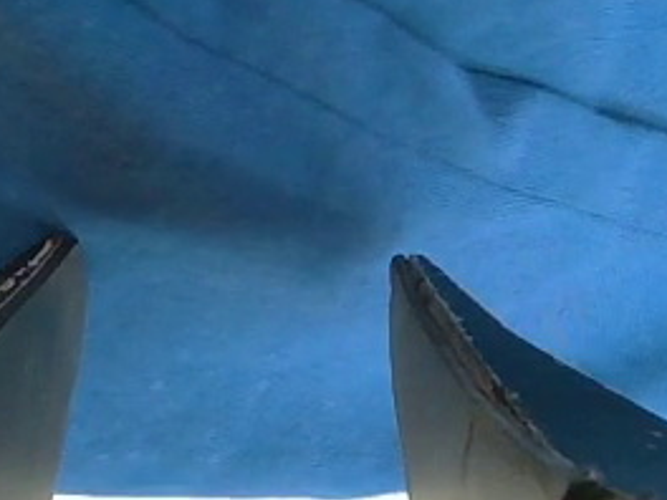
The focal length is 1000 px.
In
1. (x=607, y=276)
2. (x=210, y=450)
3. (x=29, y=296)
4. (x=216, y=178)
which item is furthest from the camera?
(x=607, y=276)

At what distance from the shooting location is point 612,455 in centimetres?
7.8

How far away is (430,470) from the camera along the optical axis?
0.115 metres

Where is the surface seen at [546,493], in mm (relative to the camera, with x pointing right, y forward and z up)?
(14, 68, -16)

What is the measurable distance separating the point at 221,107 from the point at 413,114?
0.109 ft

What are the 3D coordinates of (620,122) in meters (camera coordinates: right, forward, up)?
(0.052, 0.183, 0.023)

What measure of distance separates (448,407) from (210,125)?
2.25 inches

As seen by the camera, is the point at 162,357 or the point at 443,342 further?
the point at 162,357

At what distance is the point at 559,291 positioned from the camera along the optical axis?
21.6cm

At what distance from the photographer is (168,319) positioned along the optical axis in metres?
0.168

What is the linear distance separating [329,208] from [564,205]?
0.168 ft

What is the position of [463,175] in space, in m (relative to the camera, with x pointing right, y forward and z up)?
(0.022, 0.171, 0.013)

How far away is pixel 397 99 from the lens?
0.152 metres

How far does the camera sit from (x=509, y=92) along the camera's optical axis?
0.162 m

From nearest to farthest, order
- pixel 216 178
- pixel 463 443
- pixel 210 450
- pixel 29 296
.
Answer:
1. pixel 463 443
2. pixel 29 296
3. pixel 216 178
4. pixel 210 450

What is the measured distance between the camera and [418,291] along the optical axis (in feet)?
0.415

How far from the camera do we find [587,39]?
0.162 meters

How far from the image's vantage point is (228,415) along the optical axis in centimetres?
19.3

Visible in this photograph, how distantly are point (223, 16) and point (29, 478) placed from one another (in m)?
0.063

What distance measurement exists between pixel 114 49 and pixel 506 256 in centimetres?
9.9

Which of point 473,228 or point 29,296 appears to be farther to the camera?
point 473,228

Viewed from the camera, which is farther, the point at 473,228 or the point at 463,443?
the point at 473,228

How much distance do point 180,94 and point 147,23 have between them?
13 millimetres
